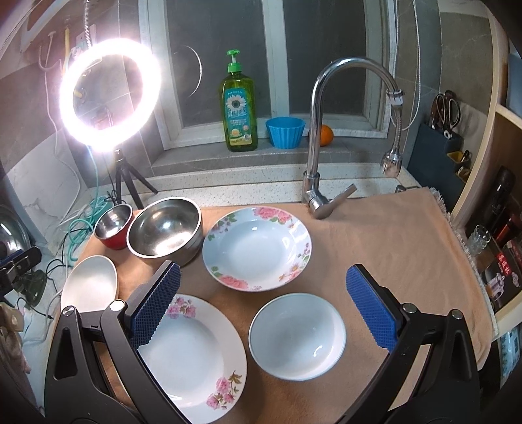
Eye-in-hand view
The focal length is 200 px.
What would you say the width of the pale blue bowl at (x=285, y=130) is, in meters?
around 0.092 m
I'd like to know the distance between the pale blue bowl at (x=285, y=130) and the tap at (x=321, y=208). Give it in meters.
around 0.241 m
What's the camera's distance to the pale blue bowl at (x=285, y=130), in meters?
around 0.494 m
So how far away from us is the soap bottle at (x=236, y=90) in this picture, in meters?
around 0.427 m
